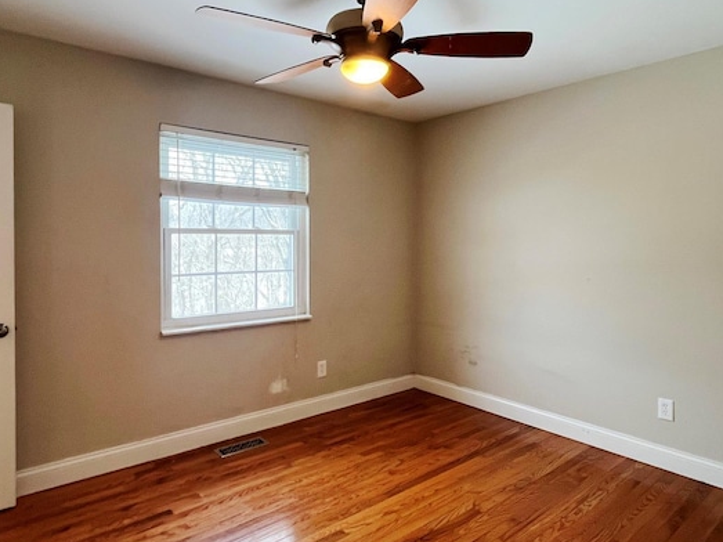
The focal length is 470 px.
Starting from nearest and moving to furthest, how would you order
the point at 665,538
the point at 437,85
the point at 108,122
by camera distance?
the point at 665,538 < the point at 108,122 < the point at 437,85

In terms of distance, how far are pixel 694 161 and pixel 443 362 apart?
2427mm

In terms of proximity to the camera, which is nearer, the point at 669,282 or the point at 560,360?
the point at 669,282

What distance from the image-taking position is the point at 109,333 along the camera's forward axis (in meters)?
2.80

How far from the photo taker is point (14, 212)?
95.9 inches

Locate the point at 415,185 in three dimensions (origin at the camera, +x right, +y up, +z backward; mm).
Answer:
(507, 807, -4355)

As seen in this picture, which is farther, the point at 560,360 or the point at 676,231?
the point at 560,360

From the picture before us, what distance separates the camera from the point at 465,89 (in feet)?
10.8

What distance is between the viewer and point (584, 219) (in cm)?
318

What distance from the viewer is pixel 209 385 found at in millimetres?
3191

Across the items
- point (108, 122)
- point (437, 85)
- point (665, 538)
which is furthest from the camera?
point (437, 85)

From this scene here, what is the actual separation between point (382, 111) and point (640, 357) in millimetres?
2650

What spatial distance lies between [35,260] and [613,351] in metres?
3.53

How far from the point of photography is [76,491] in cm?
259

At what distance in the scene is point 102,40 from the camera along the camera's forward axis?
2510 mm

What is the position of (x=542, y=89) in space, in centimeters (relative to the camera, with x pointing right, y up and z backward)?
(130, 131, -329)

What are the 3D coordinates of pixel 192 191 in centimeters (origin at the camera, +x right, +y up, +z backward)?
(-111, 53, -303)

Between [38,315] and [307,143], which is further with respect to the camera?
[307,143]

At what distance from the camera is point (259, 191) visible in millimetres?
3323

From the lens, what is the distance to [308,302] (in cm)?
366

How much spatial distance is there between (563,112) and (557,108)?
0.06 meters

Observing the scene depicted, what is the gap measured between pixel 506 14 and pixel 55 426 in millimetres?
3255

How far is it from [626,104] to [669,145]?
1.26 ft
